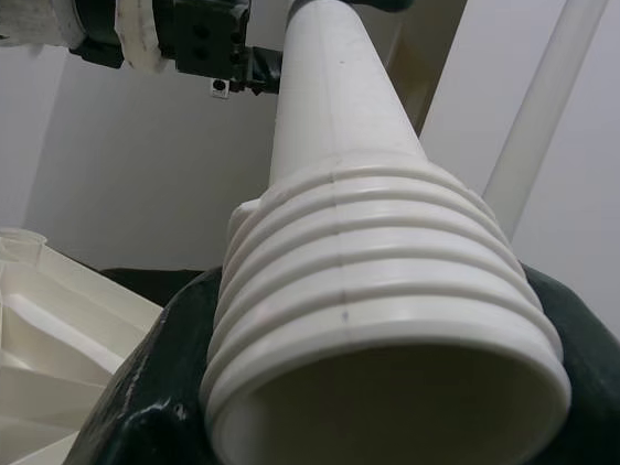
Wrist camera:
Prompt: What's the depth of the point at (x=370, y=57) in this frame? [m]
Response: 0.113

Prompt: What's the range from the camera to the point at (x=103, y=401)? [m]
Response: 0.061

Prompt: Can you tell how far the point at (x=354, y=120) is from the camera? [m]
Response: 0.079

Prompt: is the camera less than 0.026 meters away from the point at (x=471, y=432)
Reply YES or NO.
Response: NO.

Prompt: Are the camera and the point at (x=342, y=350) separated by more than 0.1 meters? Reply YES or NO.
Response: NO.

